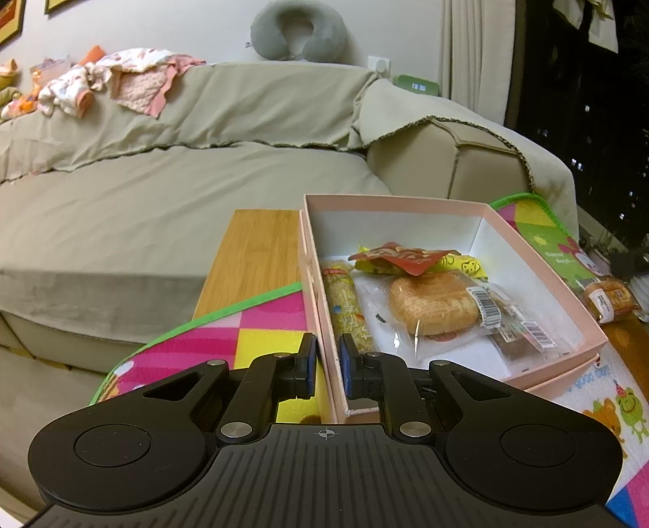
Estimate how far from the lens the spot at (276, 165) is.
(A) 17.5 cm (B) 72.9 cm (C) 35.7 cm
B
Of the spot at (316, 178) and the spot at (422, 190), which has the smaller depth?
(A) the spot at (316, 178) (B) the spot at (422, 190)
B
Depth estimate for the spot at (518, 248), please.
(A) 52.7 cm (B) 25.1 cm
B
